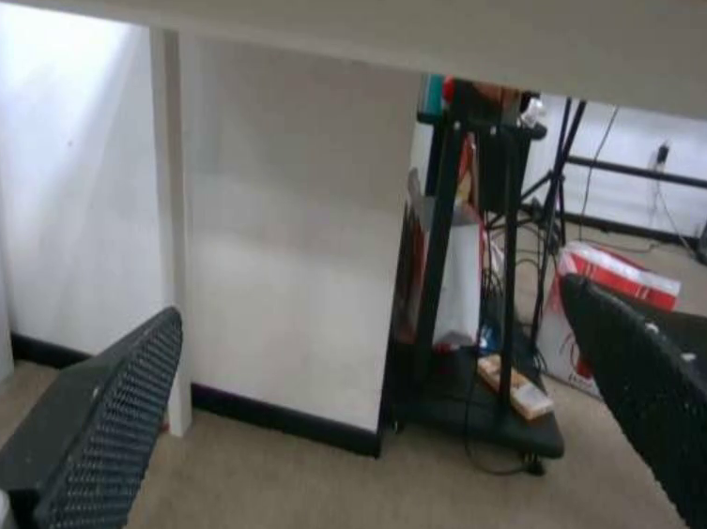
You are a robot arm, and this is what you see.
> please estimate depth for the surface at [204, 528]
0.806 metres
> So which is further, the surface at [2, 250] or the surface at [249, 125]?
the surface at [2, 250]
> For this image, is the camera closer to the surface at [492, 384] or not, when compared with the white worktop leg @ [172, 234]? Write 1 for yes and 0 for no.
0
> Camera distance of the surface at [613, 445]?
1.180 metres
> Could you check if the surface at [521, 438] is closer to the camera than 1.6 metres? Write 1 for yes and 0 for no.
1
